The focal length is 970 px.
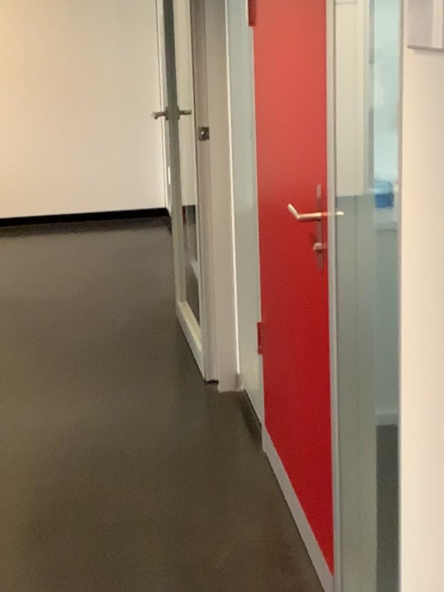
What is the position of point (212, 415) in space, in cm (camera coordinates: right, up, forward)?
(-4, -46, 387)

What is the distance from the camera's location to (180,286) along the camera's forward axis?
4.43 meters

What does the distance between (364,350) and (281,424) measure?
2.59 feet

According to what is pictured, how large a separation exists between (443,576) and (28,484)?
6.26 feet

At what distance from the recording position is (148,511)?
10.4ft

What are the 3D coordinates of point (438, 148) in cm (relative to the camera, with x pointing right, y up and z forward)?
(35, 24, 159)

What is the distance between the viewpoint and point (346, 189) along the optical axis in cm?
232

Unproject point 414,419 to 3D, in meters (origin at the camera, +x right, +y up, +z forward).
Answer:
(0.34, -0.22, 1.80)

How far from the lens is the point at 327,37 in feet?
7.68

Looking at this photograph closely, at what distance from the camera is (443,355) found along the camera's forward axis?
1.66m

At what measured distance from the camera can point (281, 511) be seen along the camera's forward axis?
313 centimetres

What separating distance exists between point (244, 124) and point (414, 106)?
198cm

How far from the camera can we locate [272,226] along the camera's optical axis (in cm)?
288

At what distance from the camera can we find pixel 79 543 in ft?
9.80

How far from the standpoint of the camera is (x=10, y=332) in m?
4.92
